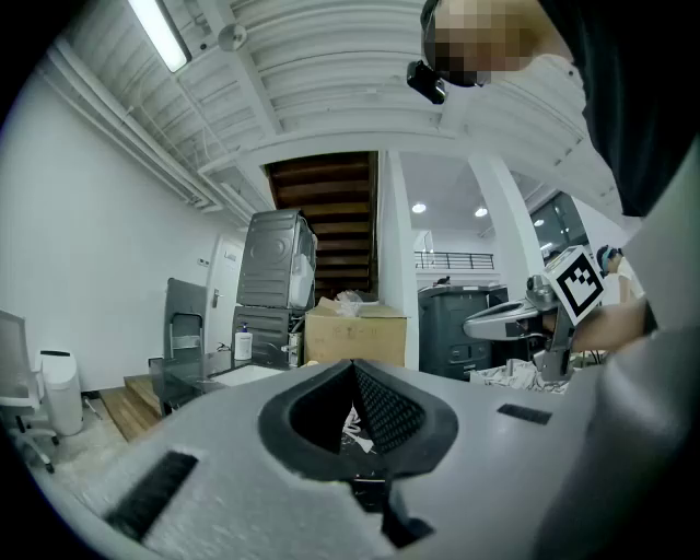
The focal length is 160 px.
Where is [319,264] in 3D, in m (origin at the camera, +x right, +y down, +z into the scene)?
(-0.473, -0.219, 2.599)

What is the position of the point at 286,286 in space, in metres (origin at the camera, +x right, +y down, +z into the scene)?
(-0.473, 0.062, 1.181)

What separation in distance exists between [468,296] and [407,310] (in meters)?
0.53

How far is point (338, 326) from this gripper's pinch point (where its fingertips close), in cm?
72.8

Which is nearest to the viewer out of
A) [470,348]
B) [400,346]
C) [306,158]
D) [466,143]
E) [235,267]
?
[400,346]

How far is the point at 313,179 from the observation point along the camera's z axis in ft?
5.94

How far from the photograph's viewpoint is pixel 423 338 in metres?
1.24

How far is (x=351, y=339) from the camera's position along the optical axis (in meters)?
0.79

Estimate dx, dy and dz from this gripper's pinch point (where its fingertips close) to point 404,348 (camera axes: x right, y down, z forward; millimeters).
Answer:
(269, 306, 664)

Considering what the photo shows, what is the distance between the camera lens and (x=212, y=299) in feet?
7.38

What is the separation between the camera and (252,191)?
6.626ft

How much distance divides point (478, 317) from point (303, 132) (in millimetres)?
1815

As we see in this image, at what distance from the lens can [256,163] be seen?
4.787 ft

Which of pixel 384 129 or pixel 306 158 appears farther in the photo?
pixel 306 158

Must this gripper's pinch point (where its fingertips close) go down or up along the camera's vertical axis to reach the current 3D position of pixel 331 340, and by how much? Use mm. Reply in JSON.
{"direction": "down", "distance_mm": 269}

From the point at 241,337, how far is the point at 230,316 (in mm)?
2545

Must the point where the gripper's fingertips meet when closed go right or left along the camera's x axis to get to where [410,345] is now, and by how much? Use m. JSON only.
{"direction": "right", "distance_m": 0.374}

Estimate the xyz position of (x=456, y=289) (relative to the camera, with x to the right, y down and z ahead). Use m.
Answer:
(0.764, 0.083, 1.053)

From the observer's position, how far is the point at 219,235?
7.907 feet

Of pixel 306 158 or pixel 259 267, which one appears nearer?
pixel 259 267

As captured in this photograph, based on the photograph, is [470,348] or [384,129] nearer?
[470,348]

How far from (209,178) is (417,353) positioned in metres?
2.85

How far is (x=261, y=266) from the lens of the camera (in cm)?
122.7

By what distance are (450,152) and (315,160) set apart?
1473mm

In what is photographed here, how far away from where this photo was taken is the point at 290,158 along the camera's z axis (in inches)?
56.74

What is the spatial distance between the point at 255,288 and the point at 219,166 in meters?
1.60

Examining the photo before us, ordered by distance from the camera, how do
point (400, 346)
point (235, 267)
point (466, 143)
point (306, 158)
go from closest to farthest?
point (400, 346), point (466, 143), point (306, 158), point (235, 267)
